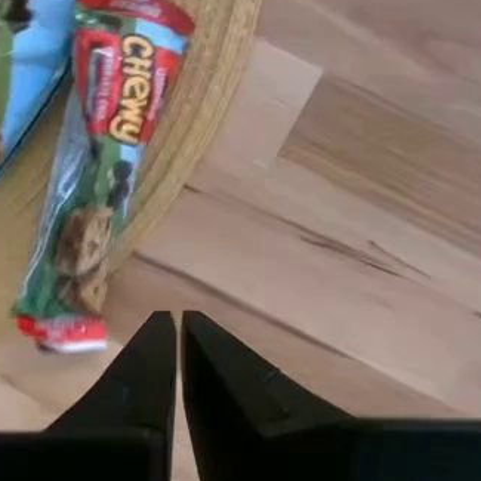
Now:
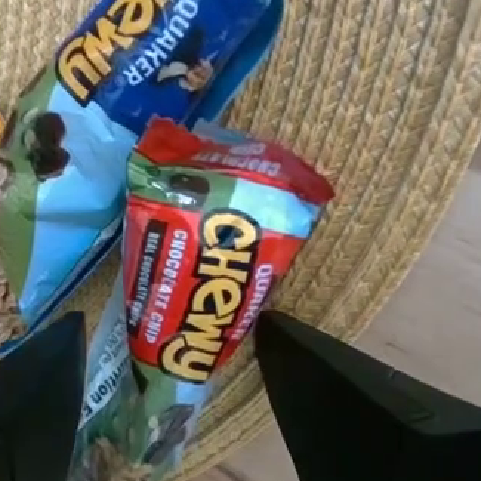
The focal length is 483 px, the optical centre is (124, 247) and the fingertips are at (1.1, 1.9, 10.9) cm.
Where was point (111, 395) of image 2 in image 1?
[75, 183]
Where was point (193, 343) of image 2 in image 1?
[126, 117]
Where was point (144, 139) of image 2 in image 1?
out of view
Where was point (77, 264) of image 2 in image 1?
[40, 97]
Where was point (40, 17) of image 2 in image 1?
out of view
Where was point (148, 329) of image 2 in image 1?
[99, 111]
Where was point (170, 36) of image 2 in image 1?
out of view
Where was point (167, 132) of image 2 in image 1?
out of view
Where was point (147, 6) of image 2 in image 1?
out of view
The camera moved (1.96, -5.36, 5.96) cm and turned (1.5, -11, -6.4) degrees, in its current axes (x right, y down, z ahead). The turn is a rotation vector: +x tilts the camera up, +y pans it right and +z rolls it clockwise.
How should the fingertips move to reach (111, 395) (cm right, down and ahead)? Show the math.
Match in image 1: (75, 183)
Lens distortion: small
Corrected for the turn = (75, 183) rotated by (-1.5, 11, 6.4) degrees = (175, 196)
Shift in y = 196 - 395 = -199 px
Pixels from centre = 196 - 247 = -51 px
Depth = (focal length * move down - pixels from centre * move ahead) / shift = (483 * (-5.36) - (-51) * 5.96) / (-199) = (-2588.88 - (-303.96)) / (-199) = -2284.92 / (-199) = 11.5 cm
Right of the camera = (x - centre x) * depth / focal length = (111 - 124) * 11.5 / 483 = -0.3 cm
Down from the camera = (y - centre y) * depth / focal length = (395 - 247) * 11.5 / 483 = 3.5 cm
Offset = (right, down, depth) - fingertips = (-0.3, 3.5, 11.5) - (1.1, 1.9, 10.9) = (-1.4, 1.6, 0.6) cm
Between the fingers? maybe
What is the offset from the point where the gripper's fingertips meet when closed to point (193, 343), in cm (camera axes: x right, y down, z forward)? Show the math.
Match in image 1: (126, 117)
Lens distortion: small
Corrected for the turn = (126, 117) rotated by (-1.5, 11, 6.4) degrees = (234, 134)
Shift in y = 134 - 343 = -209 px
Pixels from centre = 134 - 247 = -113 px
Depth = (focal length * move down - pixels from centre * move ahead) / shift = (483 * (-5.36) - (-113) * 5.96) / (-209) = (-2588.88 - (-673.48)) / (-209) = -1915.4 / (-209) = 9.2 cm
Right of the camera = (x - centre x) * depth / focal length = (193 - 124) * 9.2 / 483 = 1.3 cm
Down from the camera = (y - centre y) * depth / focal length = (343 - 247) * 9.2 / 483 = 1.8 cm
Offset = (right, down, depth) - fingertips = (1.3, 1.8, 9.2) - (1.1, 1.9, 10.9) = (0.2, -0.1, -1.7) cm
Between the fingers? yes
